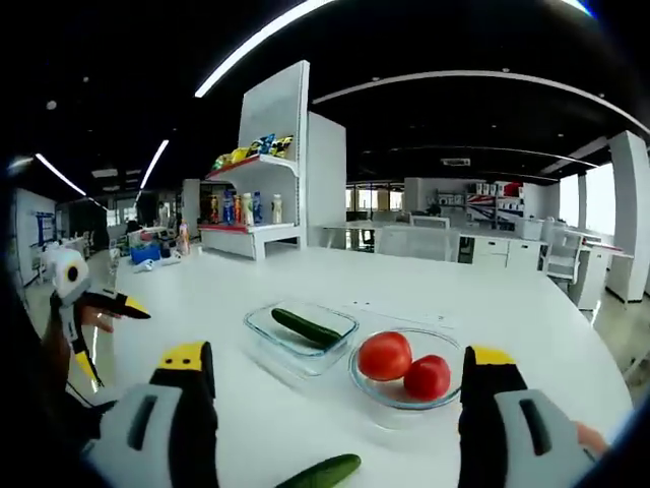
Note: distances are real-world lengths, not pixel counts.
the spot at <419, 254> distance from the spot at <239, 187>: 1.34 m
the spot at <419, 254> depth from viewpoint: 1.09 m
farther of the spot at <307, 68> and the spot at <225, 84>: The spot at <225, 84>
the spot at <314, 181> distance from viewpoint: 2.99 m
